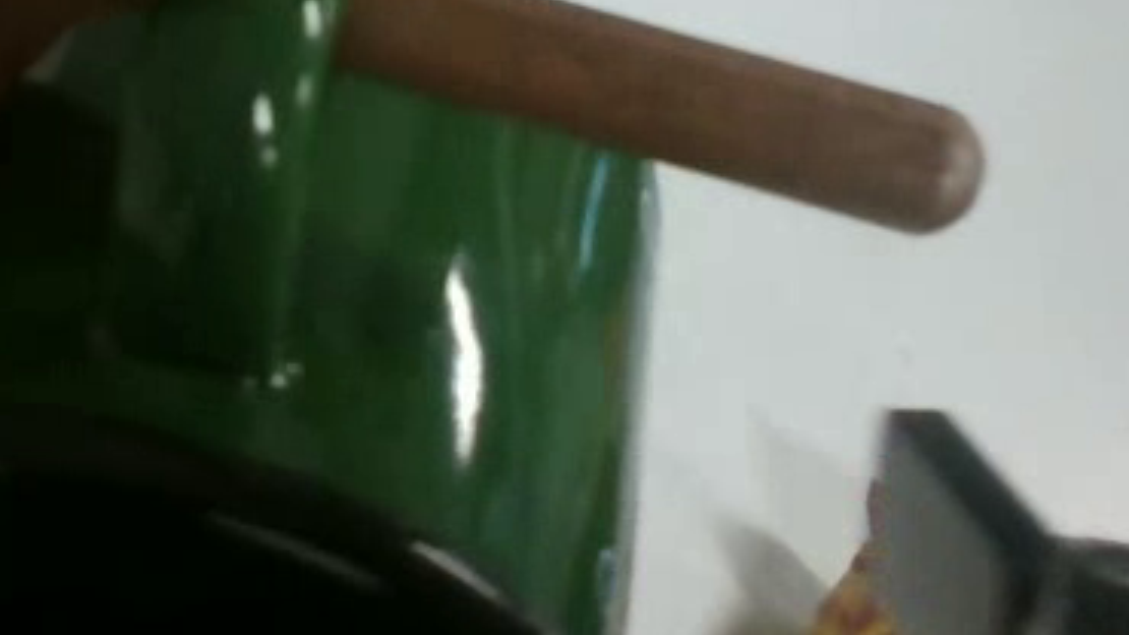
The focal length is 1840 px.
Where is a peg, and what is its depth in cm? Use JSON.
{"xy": [675, 111], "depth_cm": 12.9}
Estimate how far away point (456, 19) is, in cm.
13.3
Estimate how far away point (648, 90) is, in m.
0.129
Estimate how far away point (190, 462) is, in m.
0.132
